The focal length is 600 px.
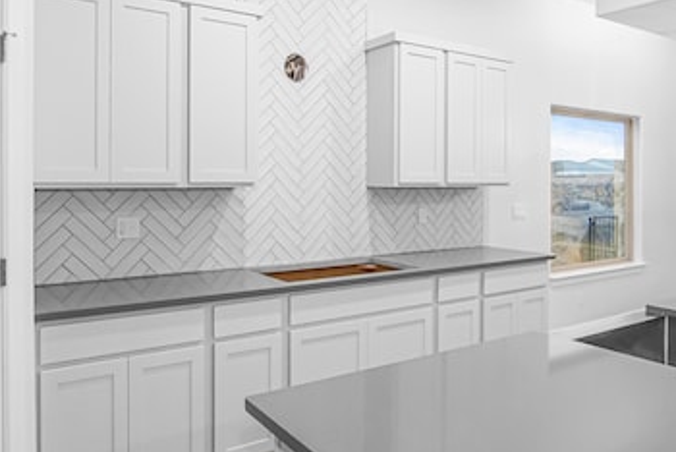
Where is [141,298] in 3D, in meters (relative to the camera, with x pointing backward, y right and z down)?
(-2.57, -0.84, 0.31)

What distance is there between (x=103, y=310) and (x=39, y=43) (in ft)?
3.80

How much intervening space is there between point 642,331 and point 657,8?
65.3 inches

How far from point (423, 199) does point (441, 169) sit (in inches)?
16.9

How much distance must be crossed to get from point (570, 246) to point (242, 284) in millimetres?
3566

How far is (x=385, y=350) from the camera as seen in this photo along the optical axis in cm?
330

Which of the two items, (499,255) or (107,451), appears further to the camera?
(499,255)

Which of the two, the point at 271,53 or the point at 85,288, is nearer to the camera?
the point at 85,288

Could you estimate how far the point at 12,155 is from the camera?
2055mm

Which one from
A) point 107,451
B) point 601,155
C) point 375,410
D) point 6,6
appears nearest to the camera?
point 375,410

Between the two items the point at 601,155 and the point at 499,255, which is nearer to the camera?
the point at 499,255

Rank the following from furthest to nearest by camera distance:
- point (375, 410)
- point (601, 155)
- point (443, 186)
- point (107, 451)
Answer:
point (601, 155) > point (443, 186) > point (107, 451) > point (375, 410)

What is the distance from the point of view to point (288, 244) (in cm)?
363

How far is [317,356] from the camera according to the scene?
3.05m

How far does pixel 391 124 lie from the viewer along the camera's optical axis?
3.68 m

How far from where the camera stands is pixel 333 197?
379 centimetres

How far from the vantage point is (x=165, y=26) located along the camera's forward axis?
2.80 metres

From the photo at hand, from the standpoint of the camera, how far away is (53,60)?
2529mm

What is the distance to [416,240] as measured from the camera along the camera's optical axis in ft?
13.8

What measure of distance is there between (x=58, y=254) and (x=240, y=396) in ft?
3.65

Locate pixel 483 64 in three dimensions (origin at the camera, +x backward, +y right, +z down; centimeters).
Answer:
(-401, 99, -110)

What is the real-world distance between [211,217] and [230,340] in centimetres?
83

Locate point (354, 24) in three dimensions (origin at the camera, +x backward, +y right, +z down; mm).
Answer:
(-3835, 105, -1316)
